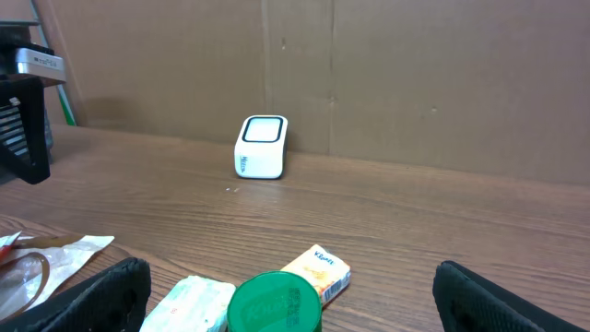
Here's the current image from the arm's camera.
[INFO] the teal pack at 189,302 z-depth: 11.0 in
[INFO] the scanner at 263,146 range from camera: 21.3 in
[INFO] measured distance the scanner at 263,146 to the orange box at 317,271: 11.1 in
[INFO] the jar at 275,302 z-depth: 8.2 in
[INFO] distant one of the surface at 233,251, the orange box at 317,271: the surface at 233,251
